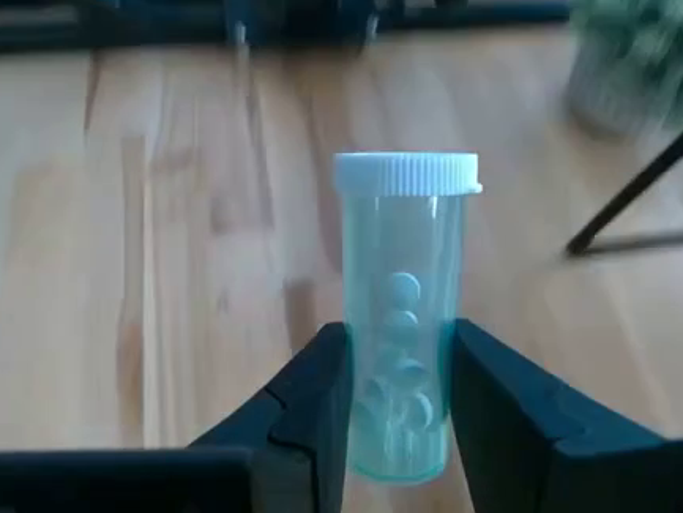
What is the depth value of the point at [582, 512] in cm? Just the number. 5.3
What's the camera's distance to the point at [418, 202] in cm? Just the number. 9.1
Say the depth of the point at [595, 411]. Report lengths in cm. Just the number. 6.7
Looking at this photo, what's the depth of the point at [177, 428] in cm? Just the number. 29.0
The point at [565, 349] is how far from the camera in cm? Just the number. 32.6
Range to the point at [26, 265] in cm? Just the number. 32.7
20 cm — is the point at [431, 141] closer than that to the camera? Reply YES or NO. NO
